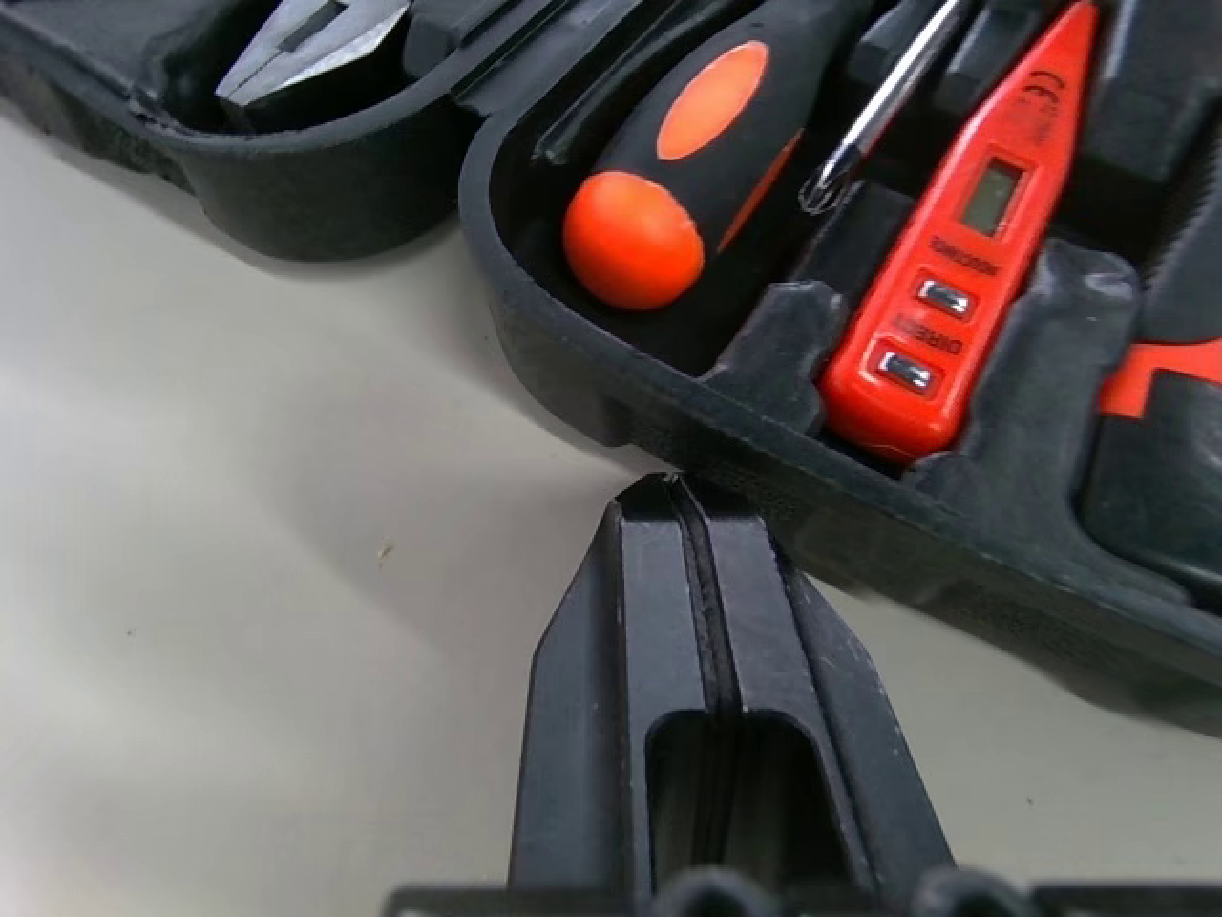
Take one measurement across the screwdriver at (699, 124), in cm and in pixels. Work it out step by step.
Actual size: about 2.3 cm
Edge pixels: (651, 91), (777, 178)
Size in the image = sqrt((777 - 651)^2 + (178 - 91)^2) = 153 px
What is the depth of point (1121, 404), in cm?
9.4
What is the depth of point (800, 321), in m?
0.096
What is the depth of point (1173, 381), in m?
0.095
